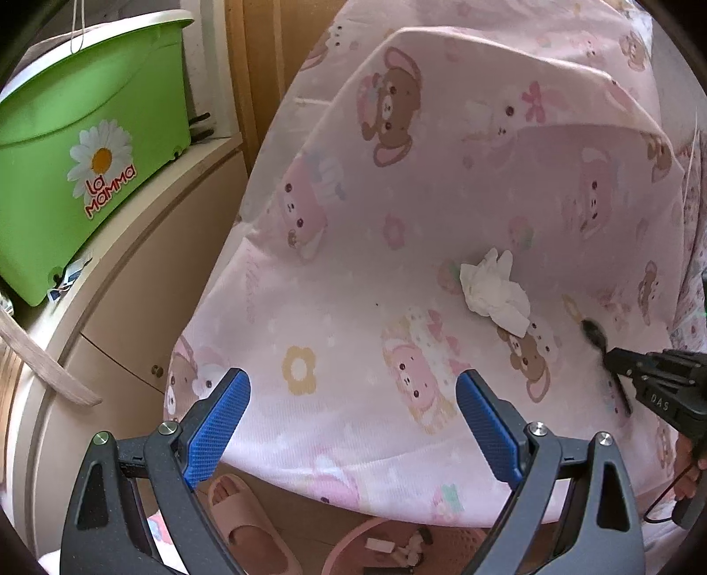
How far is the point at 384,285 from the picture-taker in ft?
0.718

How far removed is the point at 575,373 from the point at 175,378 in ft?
1.048

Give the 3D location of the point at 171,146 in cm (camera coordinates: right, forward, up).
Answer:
(-30.0, 32.7, 24.7)

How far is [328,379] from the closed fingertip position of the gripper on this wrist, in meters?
0.051

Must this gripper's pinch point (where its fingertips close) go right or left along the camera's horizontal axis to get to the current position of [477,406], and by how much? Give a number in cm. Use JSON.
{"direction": "right", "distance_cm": 4.6}

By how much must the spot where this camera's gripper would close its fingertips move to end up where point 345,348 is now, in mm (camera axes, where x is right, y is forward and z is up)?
(-4, 58, -2)

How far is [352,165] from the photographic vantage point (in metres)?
0.191

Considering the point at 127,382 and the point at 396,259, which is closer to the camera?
the point at 396,259

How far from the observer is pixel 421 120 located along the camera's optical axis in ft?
0.564

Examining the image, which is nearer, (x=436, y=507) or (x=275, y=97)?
(x=436, y=507)

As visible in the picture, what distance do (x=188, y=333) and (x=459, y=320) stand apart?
0.204 meters

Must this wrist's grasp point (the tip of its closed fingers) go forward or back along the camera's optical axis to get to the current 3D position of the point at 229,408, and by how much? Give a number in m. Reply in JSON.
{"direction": "back", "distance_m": 0.041}

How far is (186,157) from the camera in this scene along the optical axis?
359 mm

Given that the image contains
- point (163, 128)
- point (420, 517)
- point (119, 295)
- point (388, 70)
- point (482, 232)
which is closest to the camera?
point (420, 517)

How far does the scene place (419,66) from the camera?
14.2cm

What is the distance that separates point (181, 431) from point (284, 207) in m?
0.170

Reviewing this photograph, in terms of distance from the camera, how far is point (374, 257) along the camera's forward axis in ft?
0.737

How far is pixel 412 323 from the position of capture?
0.202 metres

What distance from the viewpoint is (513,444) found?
0.061 meters

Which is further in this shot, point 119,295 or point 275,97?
point 275,97

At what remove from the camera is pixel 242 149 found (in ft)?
1.501

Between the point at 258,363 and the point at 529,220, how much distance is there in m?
0.240

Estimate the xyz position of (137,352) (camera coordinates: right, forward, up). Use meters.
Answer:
(-0.315, 0.301, -0.083)

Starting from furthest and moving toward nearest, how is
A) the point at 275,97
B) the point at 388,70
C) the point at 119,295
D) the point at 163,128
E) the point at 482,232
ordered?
the point at 275,97, the point at 163,128, the point at 119,295, the point at 482,232, the point at 388,70

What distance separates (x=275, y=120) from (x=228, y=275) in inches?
6.85

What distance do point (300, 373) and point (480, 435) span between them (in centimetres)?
12.6

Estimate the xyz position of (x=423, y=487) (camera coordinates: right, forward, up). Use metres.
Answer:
(0.043, 0.130, -0.116)
